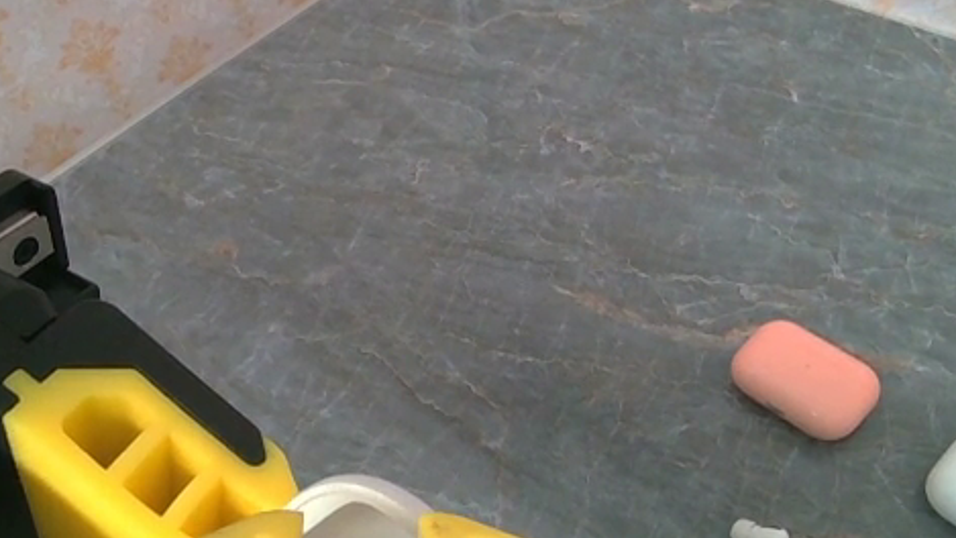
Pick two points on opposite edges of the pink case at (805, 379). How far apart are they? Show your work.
True size ~ 4.3 cm
Opposite edges: (781, 417), (828, 343)
Apparent size = sqrt((828 - 781)**2 + (417 - 343)**2) = 88 px
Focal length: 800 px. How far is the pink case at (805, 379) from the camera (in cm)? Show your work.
Distance from the camera = focal length * true size / apparent size = 800 * 4.3 / 88 = 39.1 cm
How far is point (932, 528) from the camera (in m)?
0.337
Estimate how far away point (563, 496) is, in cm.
38.1
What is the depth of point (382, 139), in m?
0.571
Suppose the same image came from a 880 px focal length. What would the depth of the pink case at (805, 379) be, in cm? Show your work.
Distance from the camera = focal length * true size / apparent size = 880 * 4.3 / 88 = 43.0 cm
